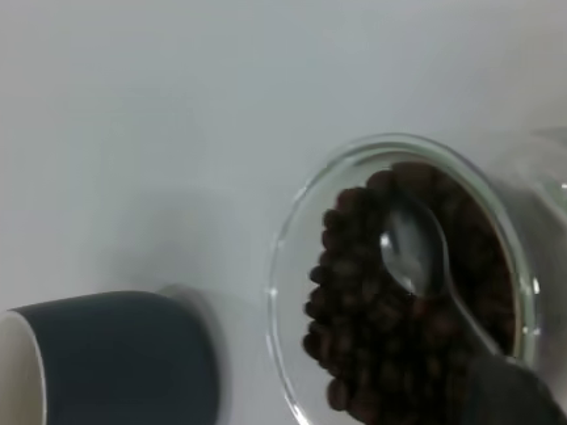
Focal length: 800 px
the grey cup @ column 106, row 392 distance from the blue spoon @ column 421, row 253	0.183 meters.
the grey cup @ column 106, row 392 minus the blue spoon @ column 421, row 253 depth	0.132 meters.
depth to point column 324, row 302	0.228 meters.
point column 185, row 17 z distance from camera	0.414 meters.
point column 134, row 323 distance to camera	0.357 meters.
